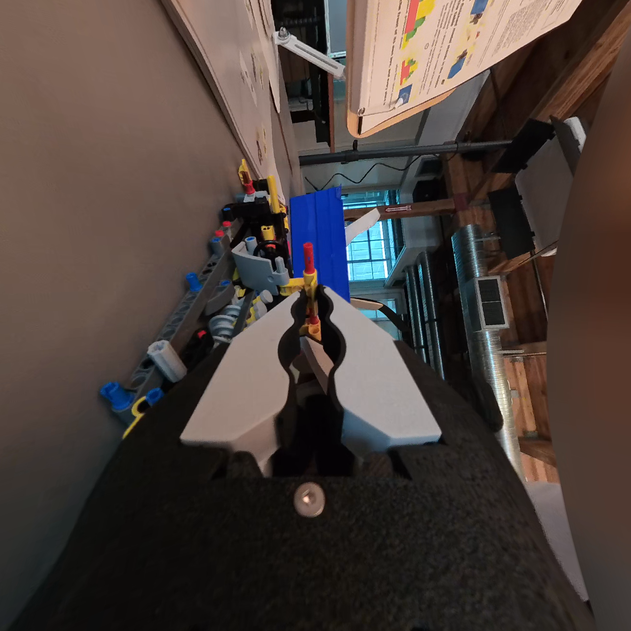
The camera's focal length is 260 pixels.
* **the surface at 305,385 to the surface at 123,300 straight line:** 0.131 m
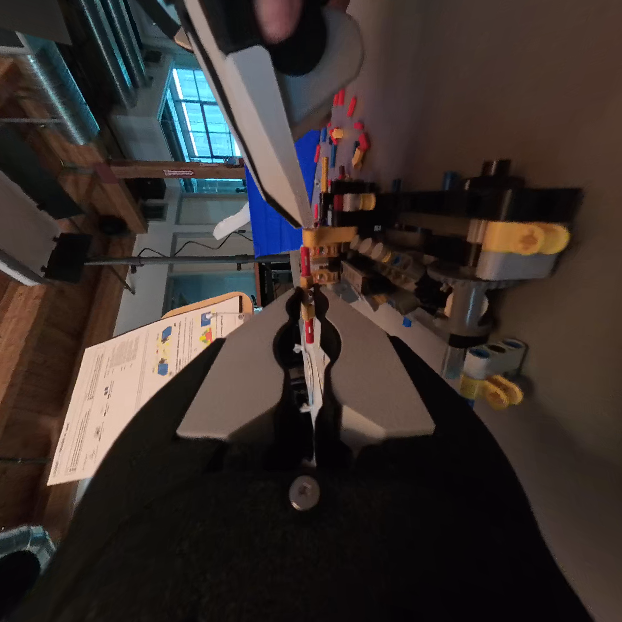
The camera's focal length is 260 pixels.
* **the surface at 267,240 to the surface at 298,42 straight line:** 0.395 m
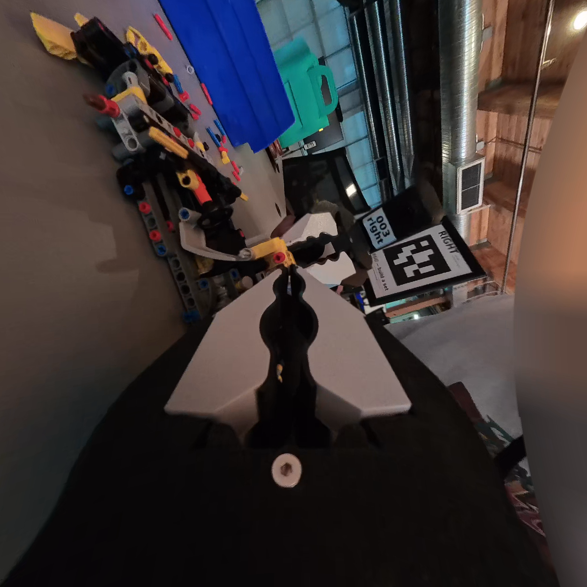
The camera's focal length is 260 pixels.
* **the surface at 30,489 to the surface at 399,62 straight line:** 6.264 m
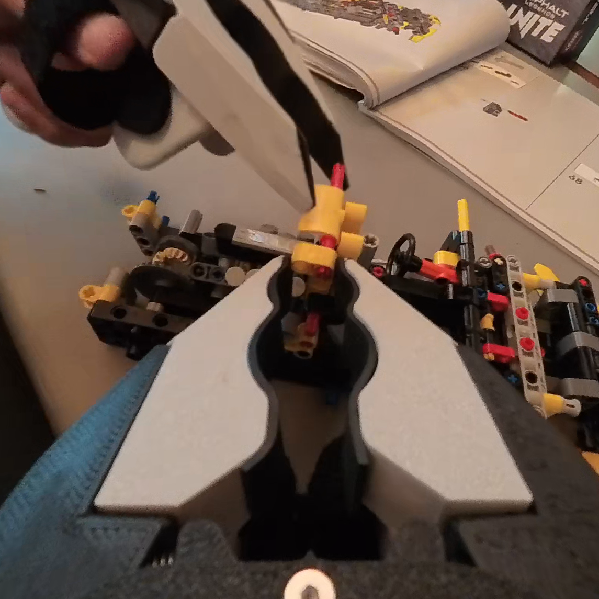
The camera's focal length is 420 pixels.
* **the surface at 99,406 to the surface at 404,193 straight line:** 0.230 m
